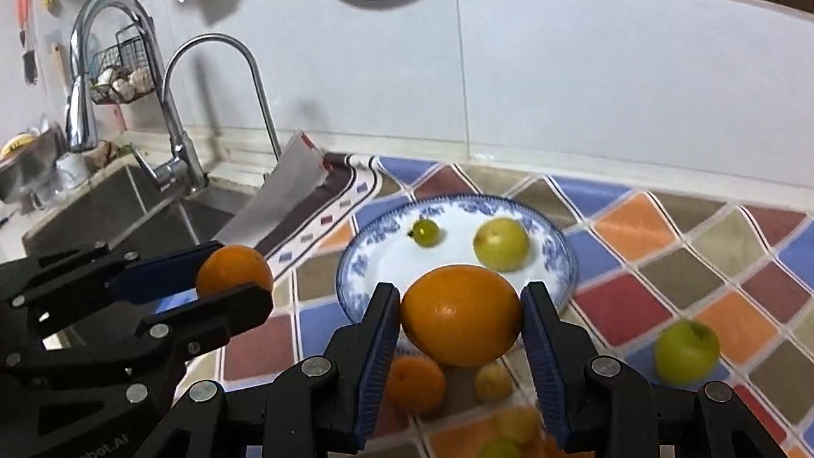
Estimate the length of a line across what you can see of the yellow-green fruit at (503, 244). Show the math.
True size ≈ 4.9 cm
Endpoints: (472, 244), (530, 244)
Size in pixels = 530 - 472 = 58 px
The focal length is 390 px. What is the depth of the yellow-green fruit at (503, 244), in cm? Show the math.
Distance = focal length × true size / size in pixels = 390 × 4.9 / 58 = 32.9 cm
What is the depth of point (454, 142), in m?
0.464
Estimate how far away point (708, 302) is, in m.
0.287
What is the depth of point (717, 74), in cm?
31.0
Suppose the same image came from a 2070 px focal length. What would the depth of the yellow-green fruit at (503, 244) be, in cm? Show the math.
Distance = focal length × true size / size in pixels = 2070 × 4.9 / 58 = 174.9 cm
